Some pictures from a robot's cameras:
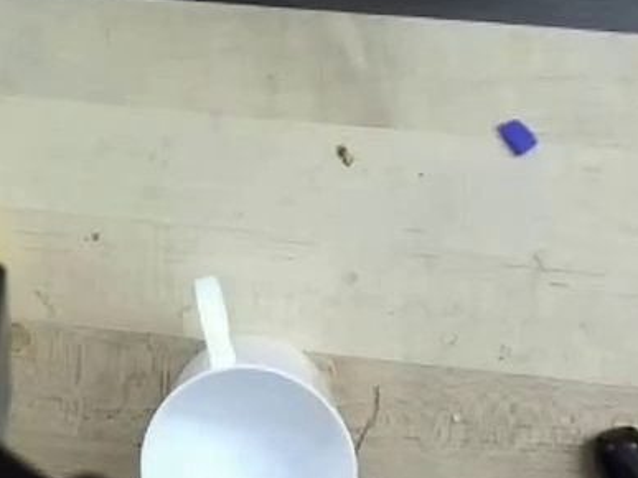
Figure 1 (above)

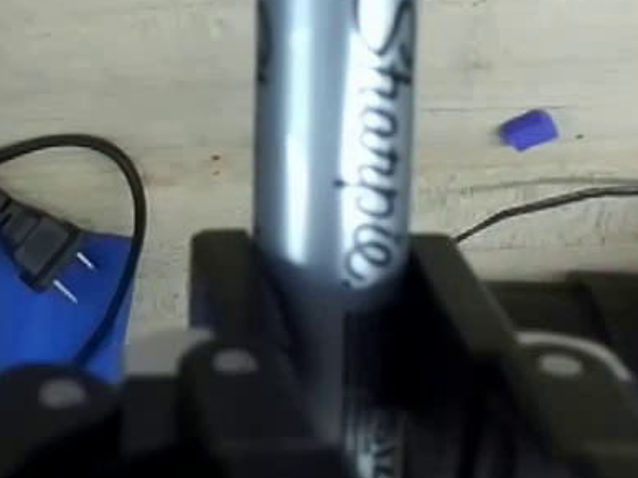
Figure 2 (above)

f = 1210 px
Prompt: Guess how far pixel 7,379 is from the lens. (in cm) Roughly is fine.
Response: Somewhere near 12 centimetres.

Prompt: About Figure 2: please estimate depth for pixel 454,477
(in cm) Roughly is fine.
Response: Close to 15 centimetres.

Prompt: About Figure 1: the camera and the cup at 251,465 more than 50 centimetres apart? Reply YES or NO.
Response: NO

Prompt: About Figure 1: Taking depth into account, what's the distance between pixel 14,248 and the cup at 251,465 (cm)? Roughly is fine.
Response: My estimate is 14 centimetres.

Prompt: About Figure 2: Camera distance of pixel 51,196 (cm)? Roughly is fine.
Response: Roughly 42 centimetres.

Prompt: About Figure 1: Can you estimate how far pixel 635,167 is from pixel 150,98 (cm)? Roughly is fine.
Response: I'd say 19 centimetres.

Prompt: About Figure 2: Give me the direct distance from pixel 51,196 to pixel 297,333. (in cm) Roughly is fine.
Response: Looks like 28 centimetres.

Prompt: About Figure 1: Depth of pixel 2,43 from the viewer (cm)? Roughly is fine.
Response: Depth: 48 centimetres.

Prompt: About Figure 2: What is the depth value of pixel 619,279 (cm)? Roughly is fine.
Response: 47 centimetres or so.

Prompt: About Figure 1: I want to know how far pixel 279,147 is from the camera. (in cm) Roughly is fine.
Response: About 49 centimetres.

